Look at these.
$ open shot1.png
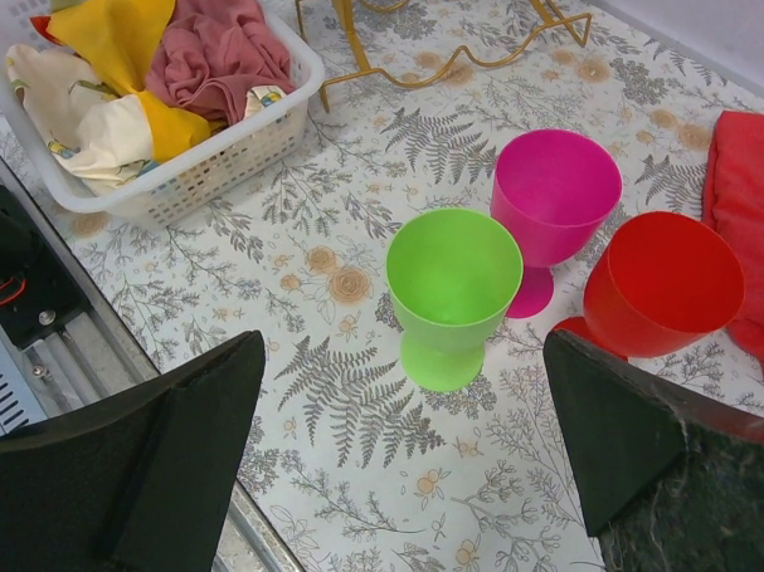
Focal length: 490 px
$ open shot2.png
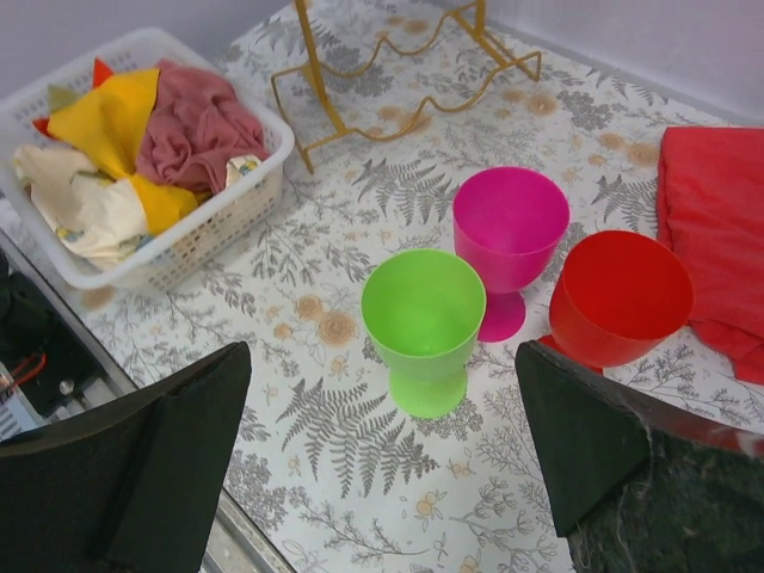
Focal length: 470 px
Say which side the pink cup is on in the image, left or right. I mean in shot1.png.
Right
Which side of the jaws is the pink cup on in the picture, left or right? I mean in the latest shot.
Right
